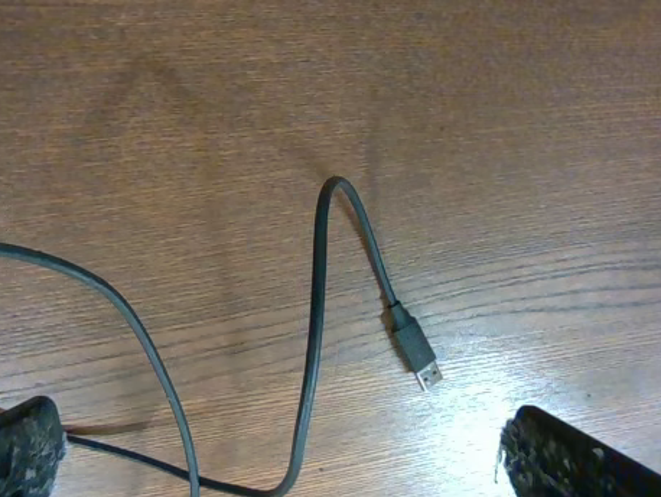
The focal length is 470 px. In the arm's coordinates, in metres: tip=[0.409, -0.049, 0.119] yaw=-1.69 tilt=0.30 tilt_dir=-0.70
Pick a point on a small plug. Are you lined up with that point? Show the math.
Small plug: at (413, 344)
Where the gripper would land: (246, 277)
Offset right in the picture ≈ 0.085 m
Offset up in the picture ≈ -0.037 m
Picture right, in the arm's axes = (cos(yaw), sin(yaw)) = (cos(-1.69), sin(-1.69)) = (-0.119, -0.993)
Picture up, in the arm's axes = (-sin(yaw), cos(yaw)) = (0.993, -0.119)
Move = offset right × picture right + offset up × picture up = 0.085 × (-0.119, -0.993) + (-0.037) × (0.993, -0.119) = (-0.047, -0.080) m
Goal = tip + move = (0.409, -0.049) + (-0.047, -0.080) = (0.362, -0.129) m
Distance to move = √((-0.047)² + (-0.080)²) = 0.093 m
Lined up (within 0.02 m)? 0.093 ≥ 0.02, so no
